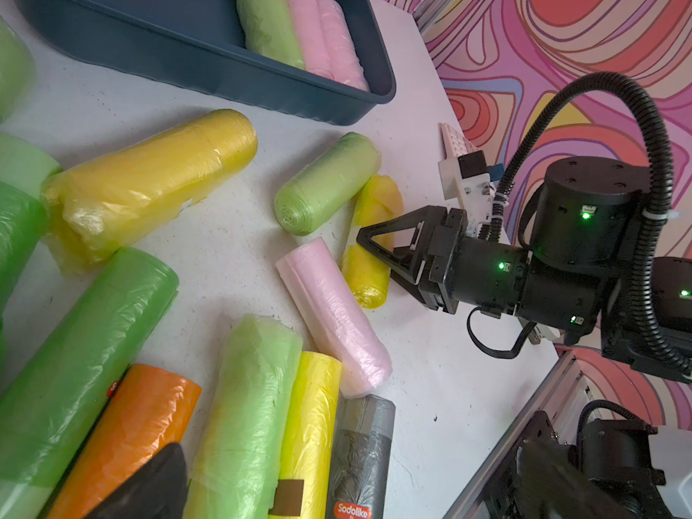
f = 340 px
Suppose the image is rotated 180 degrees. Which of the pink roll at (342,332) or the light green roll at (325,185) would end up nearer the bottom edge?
The light green roll.
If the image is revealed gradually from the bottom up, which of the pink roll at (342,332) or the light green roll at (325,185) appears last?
The light green roll.
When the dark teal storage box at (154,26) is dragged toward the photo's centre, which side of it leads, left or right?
Right.
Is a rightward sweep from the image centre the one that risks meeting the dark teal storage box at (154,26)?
No.
